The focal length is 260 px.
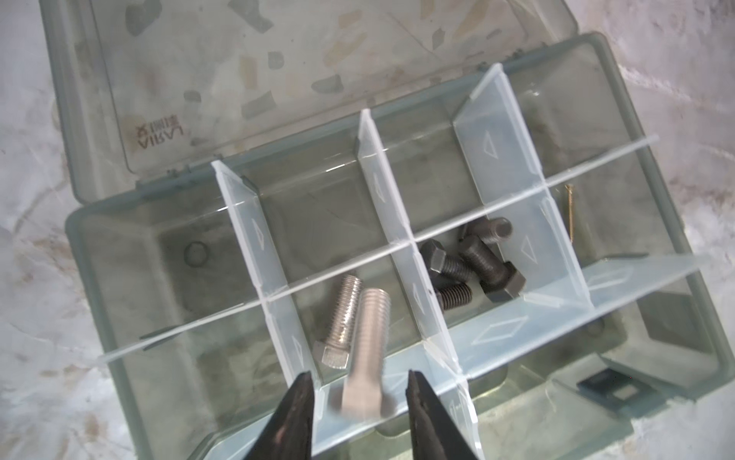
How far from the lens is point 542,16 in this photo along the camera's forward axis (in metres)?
0.199

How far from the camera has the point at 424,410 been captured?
0.073 m

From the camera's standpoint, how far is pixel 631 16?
8.12 inches

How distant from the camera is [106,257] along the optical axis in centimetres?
13.1

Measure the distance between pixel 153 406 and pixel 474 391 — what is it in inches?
7.40

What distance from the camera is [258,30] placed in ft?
0.591

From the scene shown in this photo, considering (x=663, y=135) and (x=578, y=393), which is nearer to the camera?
(x=578, y=393)

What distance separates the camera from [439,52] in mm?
189

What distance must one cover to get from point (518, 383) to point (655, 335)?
0.302 ft

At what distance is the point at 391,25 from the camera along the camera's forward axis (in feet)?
0.616

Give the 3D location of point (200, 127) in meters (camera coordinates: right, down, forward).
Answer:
(-0.108, -0.071, 0.172)

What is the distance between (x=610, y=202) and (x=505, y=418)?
0.153 meters

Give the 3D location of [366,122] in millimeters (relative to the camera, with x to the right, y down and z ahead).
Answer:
(2, -53, 124)

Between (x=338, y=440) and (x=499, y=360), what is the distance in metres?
0.080

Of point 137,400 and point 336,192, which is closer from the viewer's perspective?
point 137,400

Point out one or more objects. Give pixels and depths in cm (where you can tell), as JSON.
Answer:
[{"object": "blurred shiny silver hex-head bolt", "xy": [368, 338]}, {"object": "translucent smoky-grey plastic organiser box", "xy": [119, 259], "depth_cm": 13.8}]

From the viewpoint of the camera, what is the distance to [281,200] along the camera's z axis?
0.562ft

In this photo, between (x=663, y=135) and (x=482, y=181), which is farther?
(x=663, y=135)
